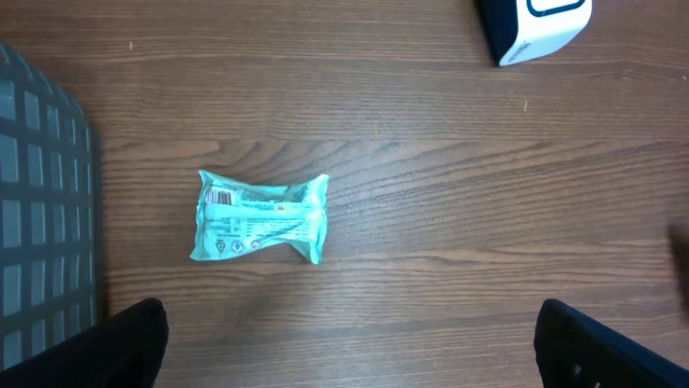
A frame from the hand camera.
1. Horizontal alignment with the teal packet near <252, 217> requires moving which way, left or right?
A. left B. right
A
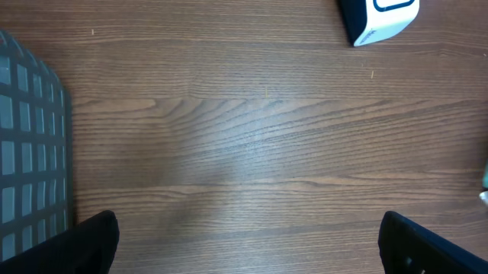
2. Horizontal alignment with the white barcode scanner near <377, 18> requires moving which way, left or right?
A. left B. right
B
